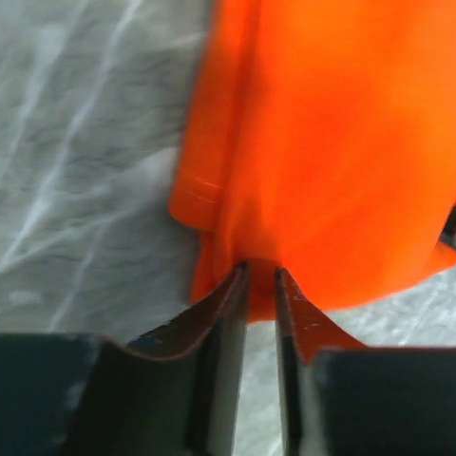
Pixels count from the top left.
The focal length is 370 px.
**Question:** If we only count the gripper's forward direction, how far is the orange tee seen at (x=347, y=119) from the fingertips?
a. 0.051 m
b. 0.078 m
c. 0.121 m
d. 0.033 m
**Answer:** a

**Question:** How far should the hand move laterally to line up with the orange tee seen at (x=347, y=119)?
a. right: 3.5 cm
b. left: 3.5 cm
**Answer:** a

